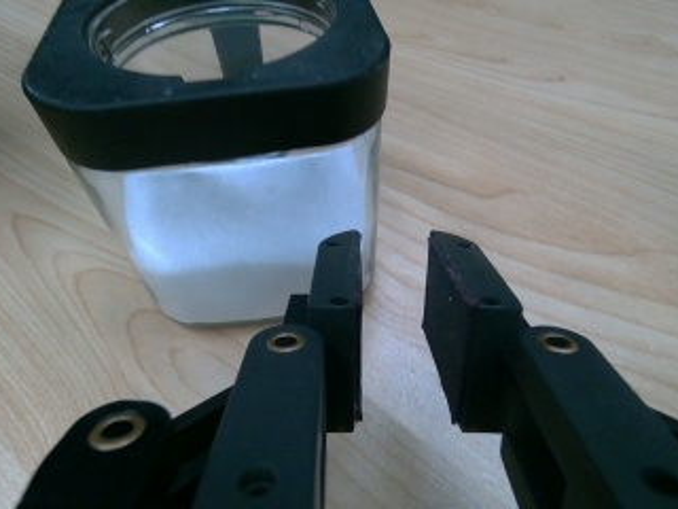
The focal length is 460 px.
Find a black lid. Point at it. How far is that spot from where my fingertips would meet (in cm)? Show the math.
Where the fingertips would meet: pixel (391, 281), depth ≈ 11.2 cm
Black lid: pixel (126, 119), depth ≈ 8.3 cm
Forward = object depth − fingertip depth = 8.3 − 11.2 = -2.9 cm
Right of the fingertips ≈ -5.0 cm
Down from the fingertips ≈ -3.1 cm
Distance = √(forward² + right² + down²) = √((-2.9)² + (-5.0)² + (-3.1)²) = 6.6 cm
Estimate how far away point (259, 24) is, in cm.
12.9
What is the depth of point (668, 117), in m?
0.216
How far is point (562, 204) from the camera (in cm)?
17.9
